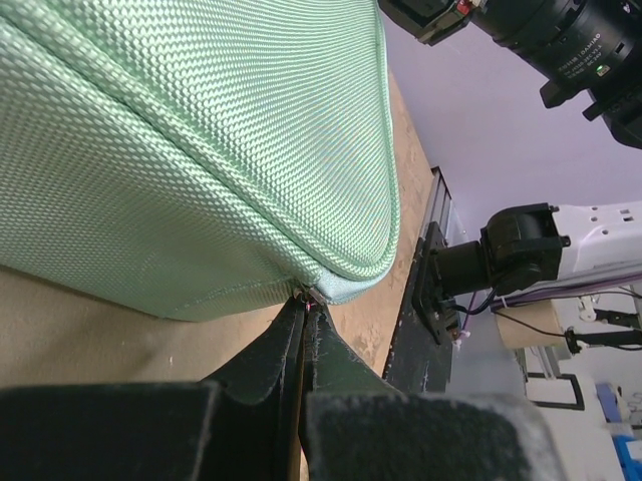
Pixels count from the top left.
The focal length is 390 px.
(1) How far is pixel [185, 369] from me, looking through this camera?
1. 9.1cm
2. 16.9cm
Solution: 2. 16.9cm
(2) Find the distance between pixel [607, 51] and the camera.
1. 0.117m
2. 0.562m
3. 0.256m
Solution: 3. 0.256m
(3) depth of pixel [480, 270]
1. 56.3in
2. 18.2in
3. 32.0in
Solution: 2. 18.2in
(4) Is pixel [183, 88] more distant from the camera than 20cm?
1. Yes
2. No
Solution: 2. No
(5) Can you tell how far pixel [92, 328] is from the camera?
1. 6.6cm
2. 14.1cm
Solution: 2. 14.1cm
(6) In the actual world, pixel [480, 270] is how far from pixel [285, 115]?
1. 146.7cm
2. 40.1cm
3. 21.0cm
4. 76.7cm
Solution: 2. 40.1cm
